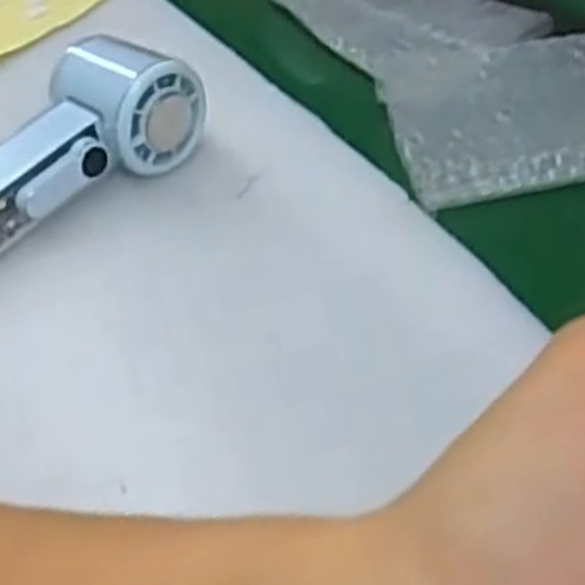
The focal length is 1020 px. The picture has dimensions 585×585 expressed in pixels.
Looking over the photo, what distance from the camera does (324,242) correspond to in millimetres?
501

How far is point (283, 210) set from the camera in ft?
1.689

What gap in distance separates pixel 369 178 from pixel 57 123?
0.154 meters

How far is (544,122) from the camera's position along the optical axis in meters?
0.553

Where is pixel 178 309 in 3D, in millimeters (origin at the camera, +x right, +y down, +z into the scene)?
(-54, 8, 497)

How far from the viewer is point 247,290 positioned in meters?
0.499

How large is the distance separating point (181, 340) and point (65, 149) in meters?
0.105

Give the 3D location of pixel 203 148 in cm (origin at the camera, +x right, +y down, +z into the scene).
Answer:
(-4.7, -7.6, 54.6)

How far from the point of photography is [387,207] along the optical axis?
1.631 ft

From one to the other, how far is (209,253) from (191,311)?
0.031m

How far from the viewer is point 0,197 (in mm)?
480

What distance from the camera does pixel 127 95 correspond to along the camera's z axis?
50.3 cm

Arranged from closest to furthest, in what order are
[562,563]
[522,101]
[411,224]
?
[562,563] < [411,224] < [522,101]

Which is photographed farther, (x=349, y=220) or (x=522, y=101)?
(x=522, y=101)

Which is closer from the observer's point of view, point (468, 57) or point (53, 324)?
point (53, 324)

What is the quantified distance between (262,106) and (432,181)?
0.114 m

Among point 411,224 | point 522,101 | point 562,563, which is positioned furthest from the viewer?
point 522,101

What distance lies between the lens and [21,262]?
0.491 meters

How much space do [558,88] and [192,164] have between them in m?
0.206

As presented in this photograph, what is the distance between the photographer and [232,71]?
60.5 cm

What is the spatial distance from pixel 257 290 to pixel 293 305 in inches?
0.76

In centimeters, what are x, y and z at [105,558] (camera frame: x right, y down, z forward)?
(-3.7, 5.3, 20.5)

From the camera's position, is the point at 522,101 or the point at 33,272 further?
the point at 522,101
